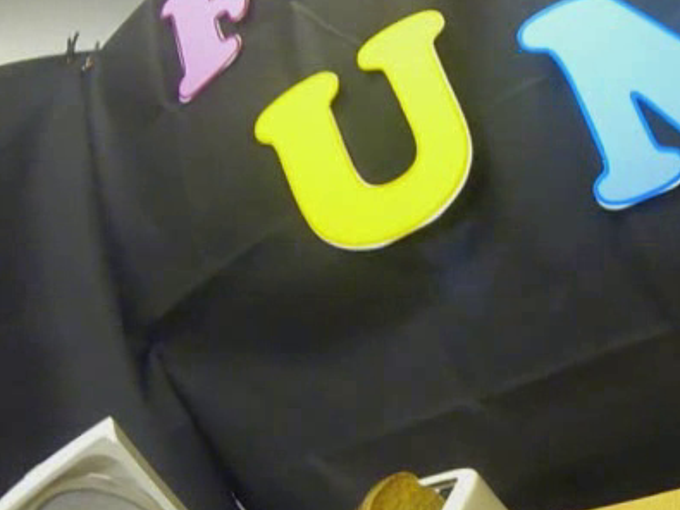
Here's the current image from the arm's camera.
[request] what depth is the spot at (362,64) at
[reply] 75.9 cm.
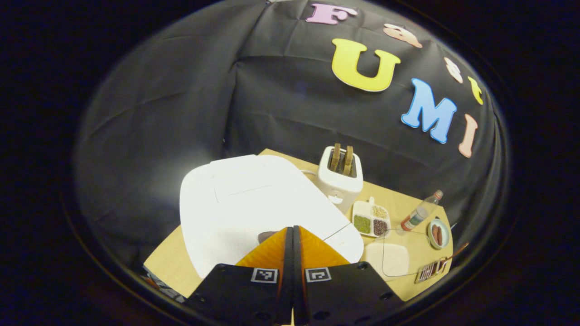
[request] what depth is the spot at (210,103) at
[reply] 62.0 cm.
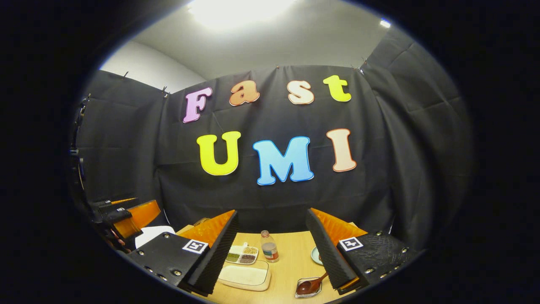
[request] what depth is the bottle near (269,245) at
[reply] 41.5 cm.
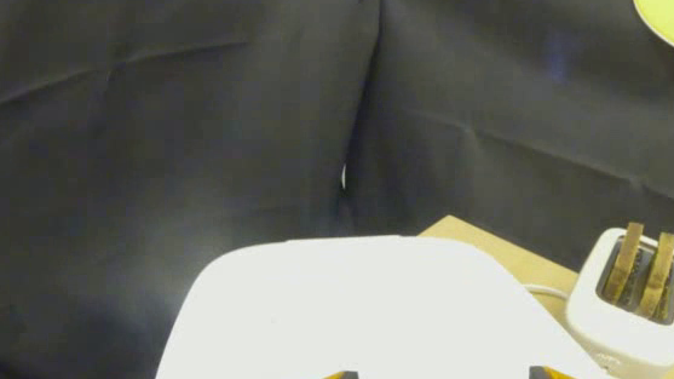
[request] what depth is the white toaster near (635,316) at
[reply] 27.5 cm.
